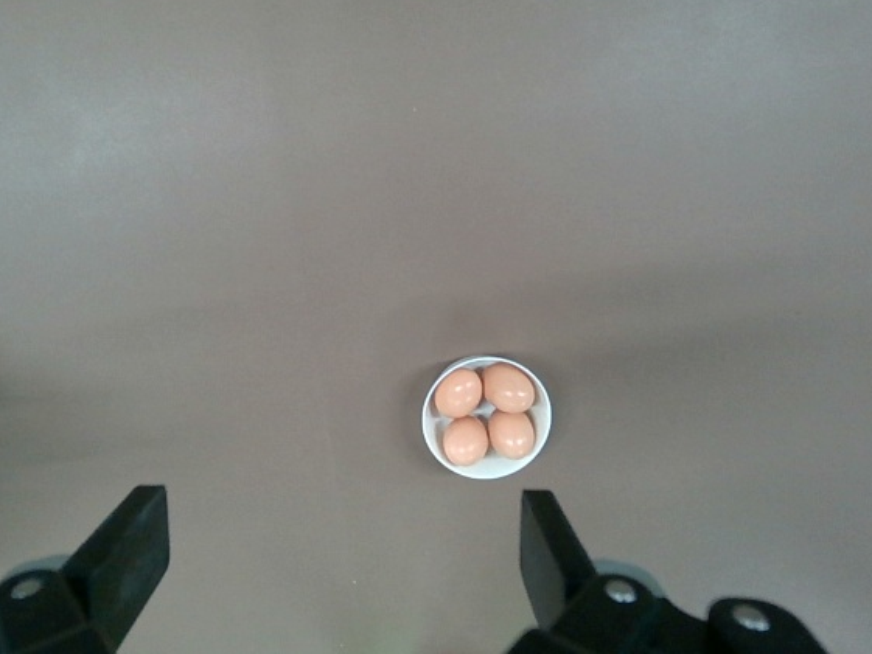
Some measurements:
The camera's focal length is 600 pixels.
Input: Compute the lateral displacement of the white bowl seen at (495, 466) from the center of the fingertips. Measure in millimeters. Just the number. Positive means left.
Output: -113
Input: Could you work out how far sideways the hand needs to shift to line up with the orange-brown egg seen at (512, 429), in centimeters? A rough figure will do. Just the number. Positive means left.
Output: -13
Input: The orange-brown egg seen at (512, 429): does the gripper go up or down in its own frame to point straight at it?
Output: down
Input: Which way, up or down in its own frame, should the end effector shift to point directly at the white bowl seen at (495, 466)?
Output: down
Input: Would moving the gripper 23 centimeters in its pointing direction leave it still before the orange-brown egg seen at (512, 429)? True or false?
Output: True
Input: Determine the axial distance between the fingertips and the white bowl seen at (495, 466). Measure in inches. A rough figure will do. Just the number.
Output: 15
